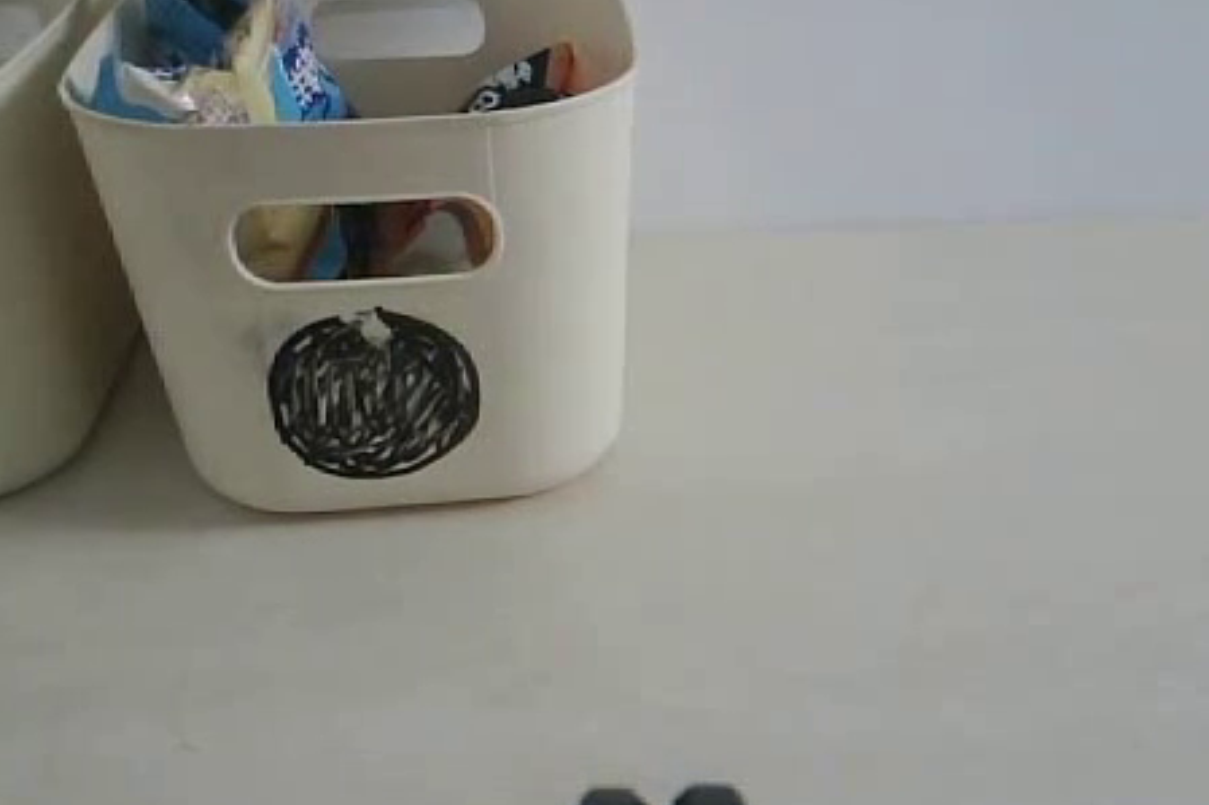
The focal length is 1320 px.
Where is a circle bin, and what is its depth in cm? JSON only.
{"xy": [424, 391], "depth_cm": 43.5}
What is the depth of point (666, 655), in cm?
40.7
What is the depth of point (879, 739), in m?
0.377
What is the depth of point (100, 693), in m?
0.394
